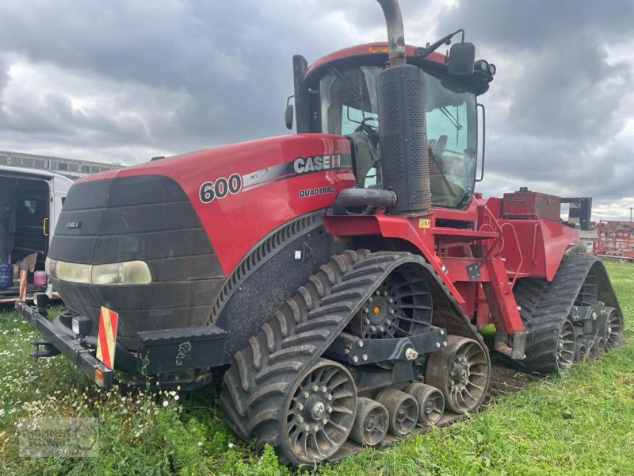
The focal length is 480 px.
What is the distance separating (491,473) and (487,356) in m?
1.33

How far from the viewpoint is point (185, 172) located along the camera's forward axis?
2.99m

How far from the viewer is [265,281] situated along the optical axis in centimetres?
335

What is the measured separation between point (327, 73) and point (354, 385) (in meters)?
2.93

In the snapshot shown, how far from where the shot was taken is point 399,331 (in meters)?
3.75

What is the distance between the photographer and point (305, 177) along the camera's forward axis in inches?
142

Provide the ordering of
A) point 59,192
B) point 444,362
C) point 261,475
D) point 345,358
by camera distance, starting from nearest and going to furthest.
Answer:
1. point 261,475
2. point 345,358
3. point 444,362
4. point 59,192

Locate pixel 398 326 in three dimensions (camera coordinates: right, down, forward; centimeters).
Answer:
(64, 70, 376)

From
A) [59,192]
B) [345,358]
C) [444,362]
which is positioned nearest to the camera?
[345,358]

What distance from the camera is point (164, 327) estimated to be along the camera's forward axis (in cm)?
297

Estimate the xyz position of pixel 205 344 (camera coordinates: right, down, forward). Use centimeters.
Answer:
(-67, 64, 286)

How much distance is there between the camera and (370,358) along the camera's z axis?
10.8 feet

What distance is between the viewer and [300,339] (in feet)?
10.1

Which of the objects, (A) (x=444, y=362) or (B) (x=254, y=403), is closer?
(B) (x=254, y=403)

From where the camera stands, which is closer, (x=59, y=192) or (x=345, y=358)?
(x=345, y=358)

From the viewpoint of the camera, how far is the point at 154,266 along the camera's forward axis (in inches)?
115

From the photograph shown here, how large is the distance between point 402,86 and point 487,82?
67.7 inches

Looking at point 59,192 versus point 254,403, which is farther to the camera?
point 59,192

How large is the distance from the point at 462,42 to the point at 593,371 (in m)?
3.89

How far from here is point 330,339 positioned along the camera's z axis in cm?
300

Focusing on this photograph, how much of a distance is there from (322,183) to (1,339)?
4491 mm

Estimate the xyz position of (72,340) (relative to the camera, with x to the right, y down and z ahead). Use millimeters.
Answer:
(-1706, 716, 3326)

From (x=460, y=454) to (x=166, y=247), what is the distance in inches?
91.8
